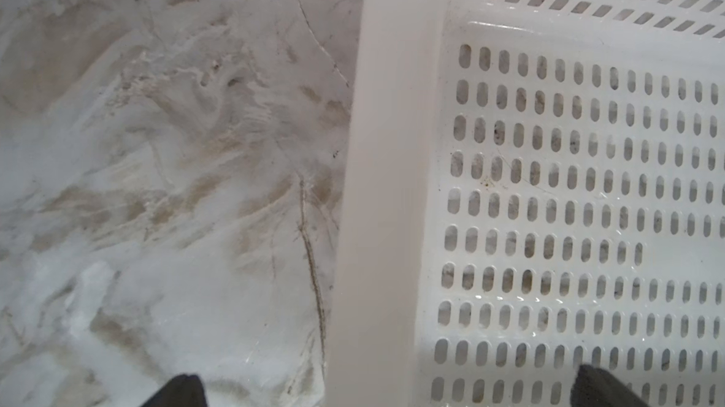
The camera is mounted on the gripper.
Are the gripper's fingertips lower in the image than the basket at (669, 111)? Yes.
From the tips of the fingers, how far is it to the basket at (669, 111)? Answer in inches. That's about 7.3 inches.
